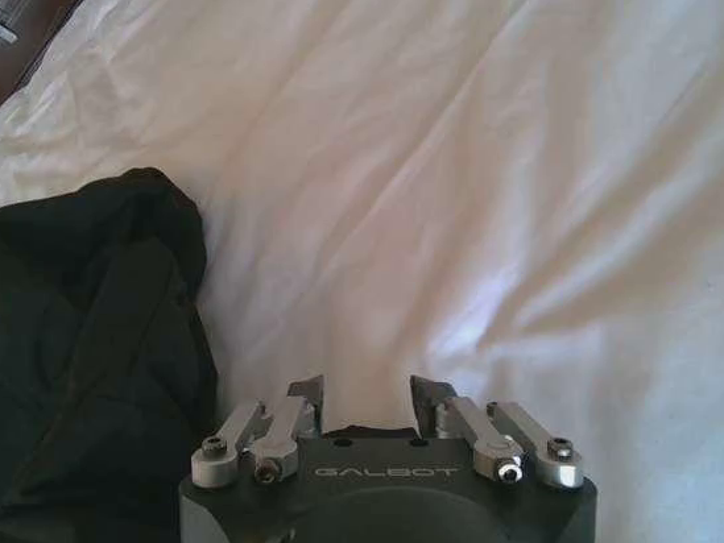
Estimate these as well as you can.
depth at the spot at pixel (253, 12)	0.565 meters
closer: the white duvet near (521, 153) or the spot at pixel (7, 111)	The white duvet near (521, 153)
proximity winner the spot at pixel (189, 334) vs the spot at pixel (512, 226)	The spot at pixel (512, 226)
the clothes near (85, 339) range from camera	0.285 meters
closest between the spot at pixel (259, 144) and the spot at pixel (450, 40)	The spot at pixel (450, 40)
